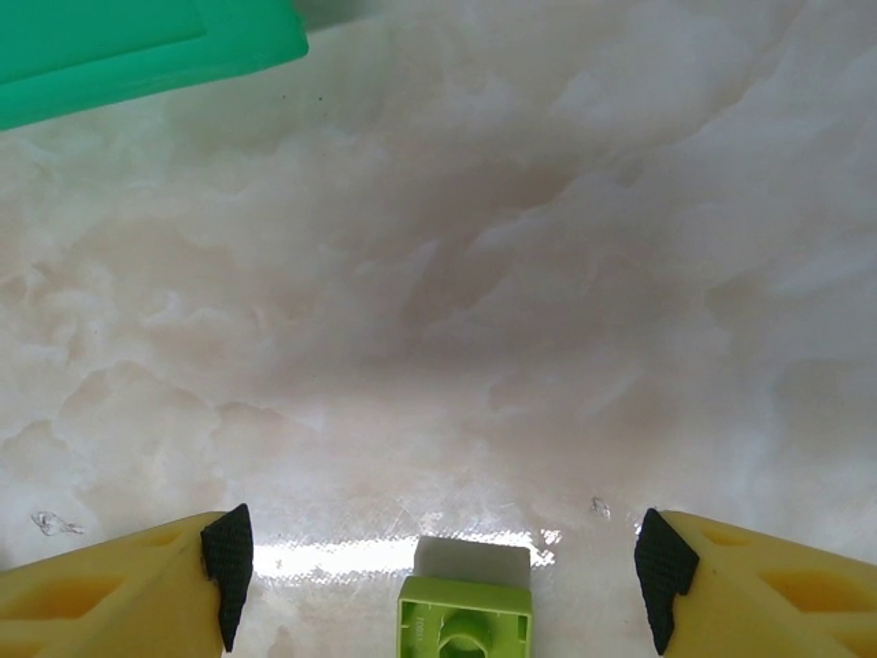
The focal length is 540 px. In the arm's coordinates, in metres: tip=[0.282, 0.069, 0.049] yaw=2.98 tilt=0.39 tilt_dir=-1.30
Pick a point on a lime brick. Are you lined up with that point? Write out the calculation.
Lime brick: pixel (466, 621)
Spot straight below the gripper: (469, 460)
Offset right in the image ≈ 0.001 m
Offset up in the image ≈ -0.036 m
Image right, in the arm's axes = (cos(yaw), sin(yaw)) = (cos(2.98), sin(2.98)) = (-0.987, 0.161)
Image up, in the arm's axes = (-sin(yaw), cos(yaw)) = (-0.161, -0.987)
Move = offset right × image right + offset up × image up = 0.001 × (-0.987, 0.161) + (-0.036) × (-0.161, -0.987) = (0.005, 0.036) m
Target = tip + move = (0.282, 0.069) + (0.005, 0.036) = (0.287, 0.105) m
Length of the move = √(0.005² + 0.036²) = 0.036 m
Lined up (within 0.02 m)? 0.036 ≥ 0.02, so no
